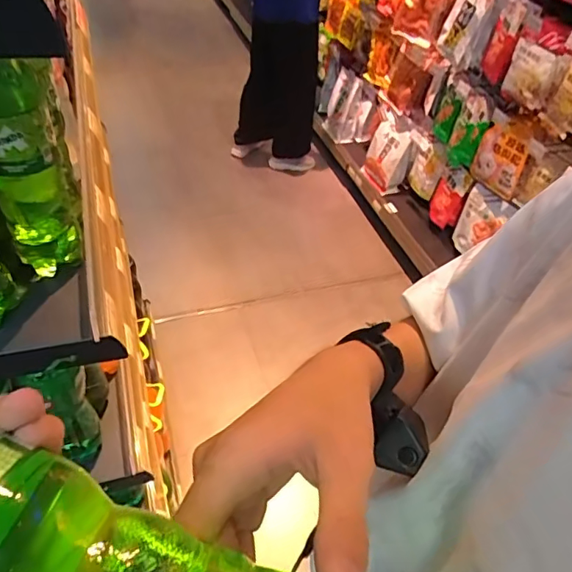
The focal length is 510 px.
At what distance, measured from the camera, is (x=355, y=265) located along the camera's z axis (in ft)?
8.590

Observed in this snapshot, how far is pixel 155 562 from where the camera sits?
0.532 feet

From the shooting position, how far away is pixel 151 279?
7.095ft

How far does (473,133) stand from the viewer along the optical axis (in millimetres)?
1845

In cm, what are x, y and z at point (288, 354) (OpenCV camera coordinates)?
(1.0, 28.0, 206.0)

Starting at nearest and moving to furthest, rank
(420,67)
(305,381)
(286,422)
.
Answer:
(286,422) < (305,381) < (420,67)

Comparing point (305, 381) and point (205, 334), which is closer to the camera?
point (305, 381)

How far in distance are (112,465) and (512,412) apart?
0.624 m

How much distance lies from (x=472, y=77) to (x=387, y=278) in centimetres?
85.7

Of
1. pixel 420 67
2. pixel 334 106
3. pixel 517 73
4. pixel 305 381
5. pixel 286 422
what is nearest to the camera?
pixel 286 422

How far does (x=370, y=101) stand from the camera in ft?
7.925

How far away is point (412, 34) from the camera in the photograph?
2.014 m

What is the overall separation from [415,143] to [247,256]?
0.920 meters

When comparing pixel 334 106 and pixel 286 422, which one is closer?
pixel 286 422

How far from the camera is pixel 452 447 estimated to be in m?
0.282

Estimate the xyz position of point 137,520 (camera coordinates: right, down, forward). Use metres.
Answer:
(-0.050, 0.079, 0.170)

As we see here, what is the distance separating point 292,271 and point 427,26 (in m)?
1.214

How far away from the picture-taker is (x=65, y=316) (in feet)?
1.637

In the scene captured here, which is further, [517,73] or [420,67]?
[420,67]

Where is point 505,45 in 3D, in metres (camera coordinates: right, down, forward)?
(0.724, -0.795, 1.669)

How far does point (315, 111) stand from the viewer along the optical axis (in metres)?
2.738

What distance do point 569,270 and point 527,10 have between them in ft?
5.418

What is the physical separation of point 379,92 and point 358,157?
1.032 ft
